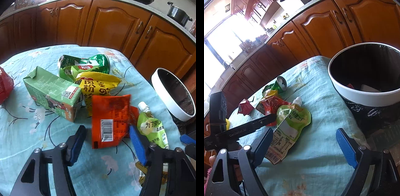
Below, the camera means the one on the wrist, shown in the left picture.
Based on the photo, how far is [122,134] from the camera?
0.346ft

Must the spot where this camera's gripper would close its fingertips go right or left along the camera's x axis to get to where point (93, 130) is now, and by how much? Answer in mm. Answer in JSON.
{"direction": "left", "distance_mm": 20}

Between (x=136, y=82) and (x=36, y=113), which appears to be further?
(x=136, y=82)

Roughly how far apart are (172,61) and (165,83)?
0.376 metres

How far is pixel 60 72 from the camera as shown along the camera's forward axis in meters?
0.128

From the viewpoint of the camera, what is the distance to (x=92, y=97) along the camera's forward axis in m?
0.104

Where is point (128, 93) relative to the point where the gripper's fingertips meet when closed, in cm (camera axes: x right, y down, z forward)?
(4.6, -5.2, 4.7)

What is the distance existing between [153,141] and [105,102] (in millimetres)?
86

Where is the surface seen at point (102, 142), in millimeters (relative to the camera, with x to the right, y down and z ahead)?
(4, 53, 102)

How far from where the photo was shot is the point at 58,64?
0.423 ft

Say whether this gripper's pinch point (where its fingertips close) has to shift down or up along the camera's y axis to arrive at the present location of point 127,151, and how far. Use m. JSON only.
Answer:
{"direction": "down", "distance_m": 0.033}

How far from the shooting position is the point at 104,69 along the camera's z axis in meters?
0.144

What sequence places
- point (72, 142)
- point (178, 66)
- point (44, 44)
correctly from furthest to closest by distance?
point (44, 44)
point (178, 66)
point (72, 142)

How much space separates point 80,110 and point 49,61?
0.154m

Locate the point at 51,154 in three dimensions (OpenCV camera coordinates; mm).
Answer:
(-43, 49, 65)

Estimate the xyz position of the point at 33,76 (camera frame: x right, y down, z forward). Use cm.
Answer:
(-8.5, -2.8, 9.8)

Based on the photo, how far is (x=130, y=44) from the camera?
1.848ft

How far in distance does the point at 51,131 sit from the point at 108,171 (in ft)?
0.292

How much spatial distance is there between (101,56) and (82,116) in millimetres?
106

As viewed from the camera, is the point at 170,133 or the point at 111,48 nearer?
the point at 170,133

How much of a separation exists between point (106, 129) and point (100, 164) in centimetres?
4.8

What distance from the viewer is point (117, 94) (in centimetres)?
16.6

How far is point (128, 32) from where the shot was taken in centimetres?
51.1

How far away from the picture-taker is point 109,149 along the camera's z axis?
0.109 metres

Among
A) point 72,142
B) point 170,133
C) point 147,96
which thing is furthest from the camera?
point 147,96

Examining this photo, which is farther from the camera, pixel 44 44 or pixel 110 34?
pixel 44 44

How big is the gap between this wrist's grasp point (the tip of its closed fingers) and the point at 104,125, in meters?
0.026
